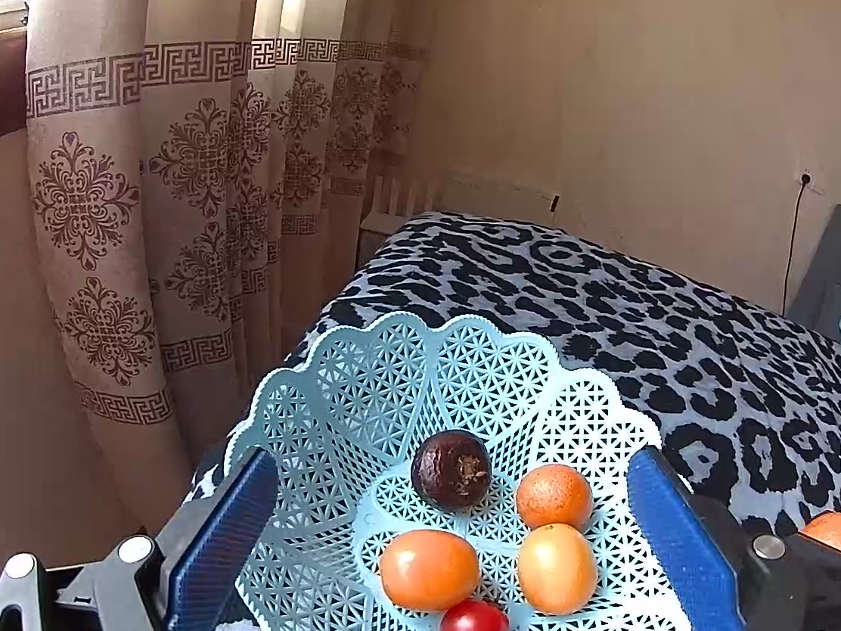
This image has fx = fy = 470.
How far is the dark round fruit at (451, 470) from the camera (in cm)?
22.6
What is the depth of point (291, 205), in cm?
97.1
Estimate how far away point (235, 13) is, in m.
0.412
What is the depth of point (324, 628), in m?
0.147
